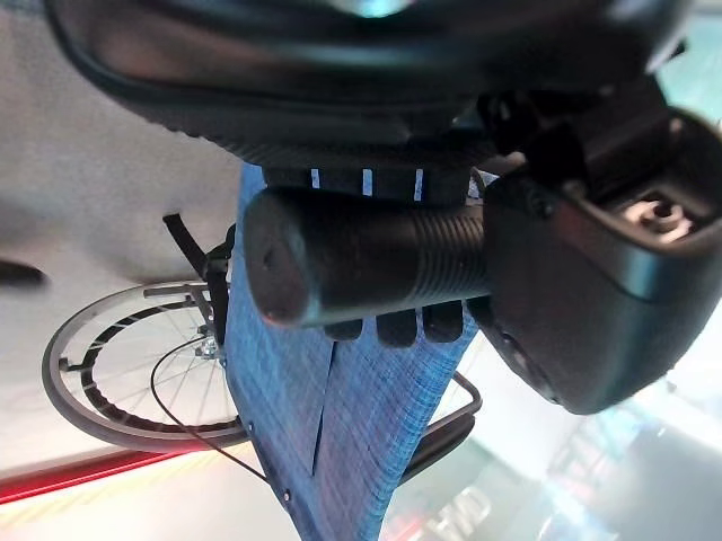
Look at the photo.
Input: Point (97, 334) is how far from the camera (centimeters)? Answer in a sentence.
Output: Looking through the camera, point (97, 334) is about 69.1 centimeters away.
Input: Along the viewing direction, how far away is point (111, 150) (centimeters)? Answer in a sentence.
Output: Point (111, 150) is at a depth of 64.0 centimeters.
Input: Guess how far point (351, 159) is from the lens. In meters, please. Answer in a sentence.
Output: The range from the camera to point (351, 159) is 0.073 meters.
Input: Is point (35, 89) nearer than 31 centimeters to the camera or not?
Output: No.
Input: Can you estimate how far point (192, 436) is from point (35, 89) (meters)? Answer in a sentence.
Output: The distance from point (35, 89) to point (192, 436) is 0.608 meters.
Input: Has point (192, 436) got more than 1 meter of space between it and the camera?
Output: No.
